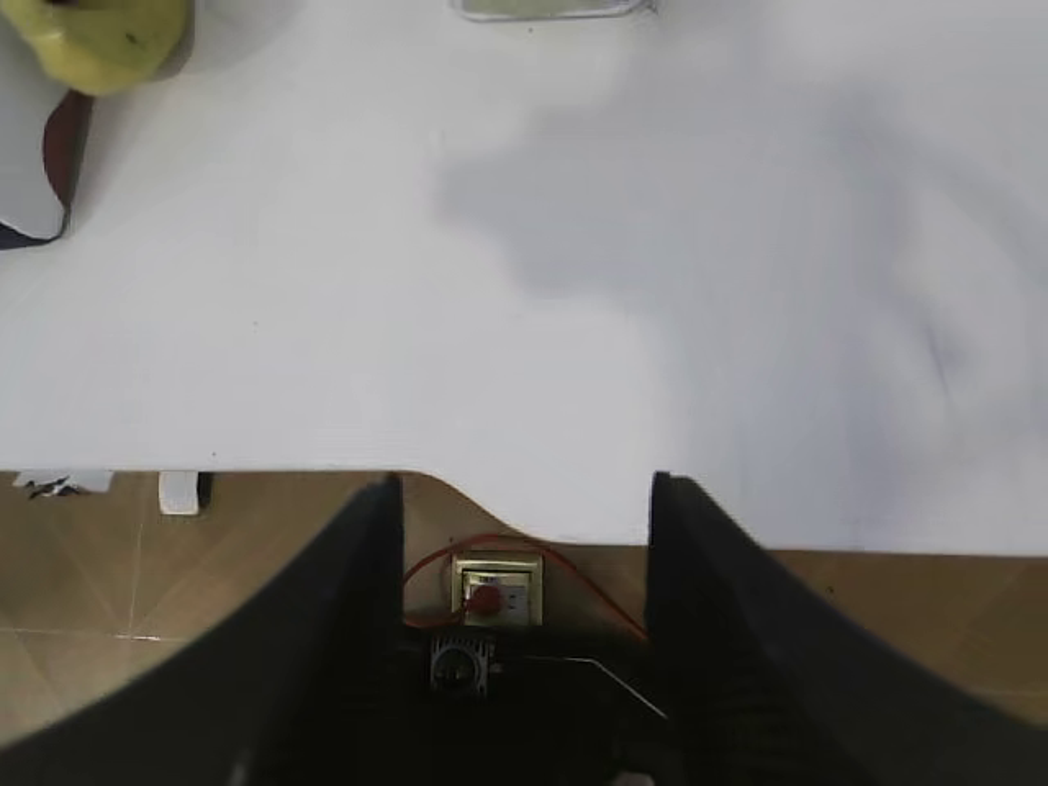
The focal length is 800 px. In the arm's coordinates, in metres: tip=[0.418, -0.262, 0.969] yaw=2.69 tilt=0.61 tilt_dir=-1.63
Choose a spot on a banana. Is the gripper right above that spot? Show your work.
Banana: at (103, 36)
Spot straight below the gripper: (634, 493)
Error right in the image ≈ -0.187 m
Error up in the image ≈ 0.168 m
Image right, in the arm's axes = (cos(yaw), sin(yaw)) = (cos(2.69), sin(2.69)) = (-0.900, 0.436)
Image up, in the arm's axes = (-sin(yaw), cos(yaw)) = (-0.436, -0.900)
Move = error right × image right + error up × image up = -0.187 × (-0.900, 0.436) + 0.168 × (-0.436, -0.900) = (0.095, -0.233) m
New position = tip + move = (0.418, -0.262) + (0.095, -0.233) = (0.513, -0.495) m
Distance to move = √(0.095² + (-0.233)²) = 0.252 m
Lined up (within 0.02 m)? 0.252 ≥ 0.02, so no
